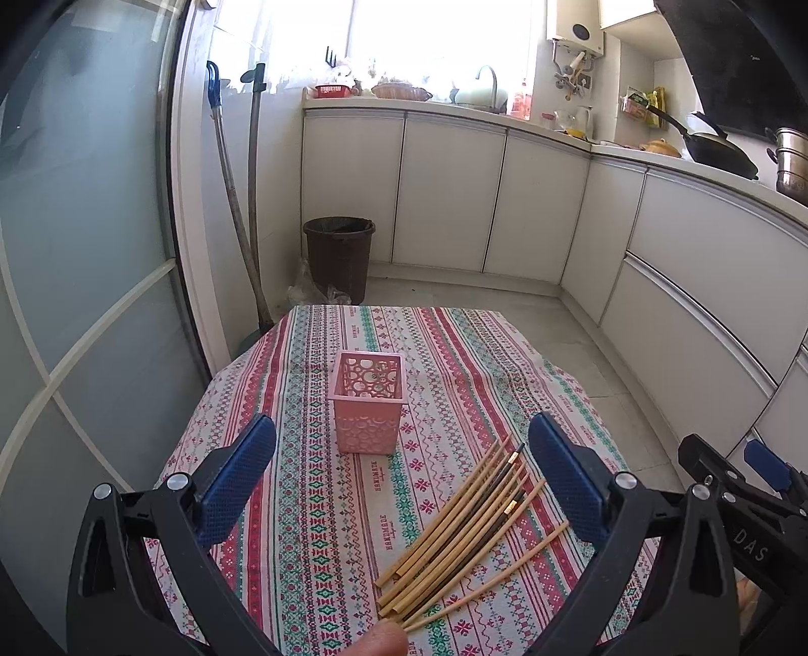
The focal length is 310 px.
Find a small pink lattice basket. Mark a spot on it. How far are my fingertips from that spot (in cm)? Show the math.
Where the fingertips would meet: pixel (403, 411), depth ~ 13.1 cm
Small pink lattice basket: pixel (366, 388), depth ~ 36.5 cm
Forward = object depth - fingertip depth = 36.5 - 13.1 = 23.4 cm
Right of the fingertips ~ -4.4 cm
Down from the fingertips ~ 3.5 cm
Total distance = sqrt(forward**2 + right**2 + down**2) = sqrt(23.4**2 + (-4.4)**2 + 3.5**2) = 24.1 cm
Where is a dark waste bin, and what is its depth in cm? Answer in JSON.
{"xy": [338, 242], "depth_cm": 97.3}
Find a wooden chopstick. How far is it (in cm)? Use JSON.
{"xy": [495, 447], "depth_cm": 36.8}
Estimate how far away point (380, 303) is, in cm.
120.5
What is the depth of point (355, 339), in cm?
53.0
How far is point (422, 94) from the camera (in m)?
1.028
